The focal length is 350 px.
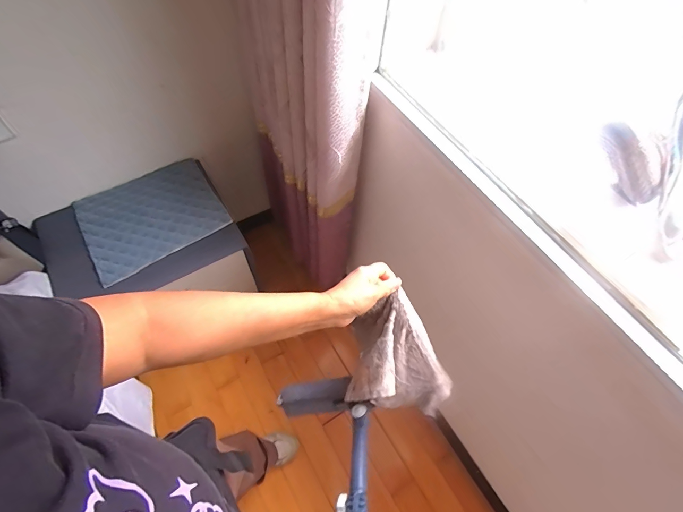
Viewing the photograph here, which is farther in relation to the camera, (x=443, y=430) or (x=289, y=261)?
(x=289, y=261)

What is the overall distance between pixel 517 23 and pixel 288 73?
1.614 feet

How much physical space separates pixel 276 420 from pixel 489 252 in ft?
3.056

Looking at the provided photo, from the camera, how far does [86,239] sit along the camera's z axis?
0.982 m

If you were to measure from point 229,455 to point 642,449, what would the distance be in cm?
126.9

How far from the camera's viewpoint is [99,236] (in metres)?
0.986

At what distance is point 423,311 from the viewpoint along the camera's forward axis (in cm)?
126.6

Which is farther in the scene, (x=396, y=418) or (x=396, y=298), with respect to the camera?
(x=396, y=418)

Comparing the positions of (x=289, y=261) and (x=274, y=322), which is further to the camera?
(x=289, y=261)

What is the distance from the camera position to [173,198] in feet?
3.461

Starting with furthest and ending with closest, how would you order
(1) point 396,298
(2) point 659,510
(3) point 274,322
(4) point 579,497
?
1. (4) point 579,497
2. (2) point 659,510
3. (1) point 396,298
4. (3) point 274,322

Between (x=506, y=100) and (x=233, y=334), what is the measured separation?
0.776 metres

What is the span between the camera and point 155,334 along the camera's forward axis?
32.9cm

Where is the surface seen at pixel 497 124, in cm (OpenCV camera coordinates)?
(36.2, -30.7, 82.0)

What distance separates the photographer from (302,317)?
41.4 cm

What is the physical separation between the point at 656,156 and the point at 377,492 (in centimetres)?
111.8

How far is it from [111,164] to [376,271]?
0.963 metres

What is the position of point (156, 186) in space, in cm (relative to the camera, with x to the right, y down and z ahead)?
(-55.9, -21.1, 106.7)

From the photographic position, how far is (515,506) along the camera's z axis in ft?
4.024

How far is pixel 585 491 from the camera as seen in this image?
1.152m

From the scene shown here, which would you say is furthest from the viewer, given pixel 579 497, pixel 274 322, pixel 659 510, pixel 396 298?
pixel 579 497

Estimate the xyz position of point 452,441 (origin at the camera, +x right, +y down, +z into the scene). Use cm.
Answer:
(37.5, 62.4, 119.0)

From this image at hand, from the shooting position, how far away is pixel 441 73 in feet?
2.672
